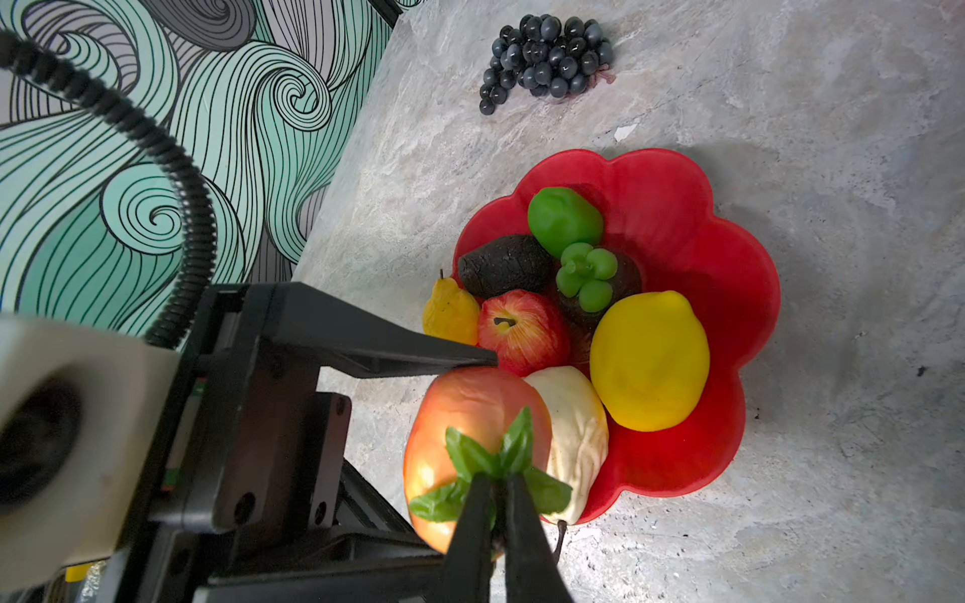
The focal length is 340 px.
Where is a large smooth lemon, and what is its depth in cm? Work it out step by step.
Position in the image: (648, 350)
Opposite edges: (641, 294), (658, 429)
Size in pixels = √((658 - 641)² + (429 - 294)²) = 136 px
Real size ≈ 7.4 cm
Depth = focal length · real size / size in pixels = 340 · 7.4 / 136 = 18.5 cm
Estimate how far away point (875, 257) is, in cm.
19.8
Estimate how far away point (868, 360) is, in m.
0.188
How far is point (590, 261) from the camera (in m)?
0.231
